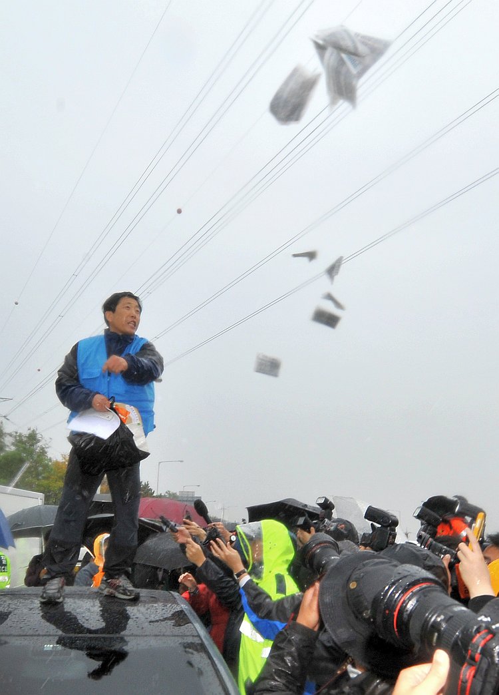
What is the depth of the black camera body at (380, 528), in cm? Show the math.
Edge pixels: (376, 507), (376, 552)
Actual size ~ 21.8 cm
Apparent size = 552 - 507 = 45 px
Focal length ~ 710 px
Distance from the camera = focal length * actual size / apparent size = 710 * 21.8 / 45 = 344.0 cm
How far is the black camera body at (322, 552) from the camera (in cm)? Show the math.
Edge pixels: (332, 538), (305, 567)
Actual size ~ 18.4 cm
Apparent size = sqrt((332 - 305)**2 + (567 - 538)**2) = 40 px
Distance from the camera = focal length * actual size / apparent size = 710 * 18.4 / 40 = 326.6 cm
